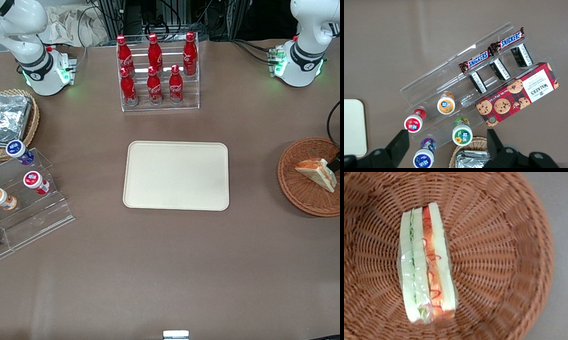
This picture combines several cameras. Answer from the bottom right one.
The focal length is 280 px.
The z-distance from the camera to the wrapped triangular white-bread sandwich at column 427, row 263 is 12.1 inches.
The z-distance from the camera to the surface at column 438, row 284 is 12.0 inches.
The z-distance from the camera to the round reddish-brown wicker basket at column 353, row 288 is 14.8 inches.
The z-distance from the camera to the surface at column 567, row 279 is 14.7 inches.
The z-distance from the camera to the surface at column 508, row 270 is 14.5 inches.
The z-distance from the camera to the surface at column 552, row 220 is 14.2 inches.
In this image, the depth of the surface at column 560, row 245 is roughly 14.4 inches.
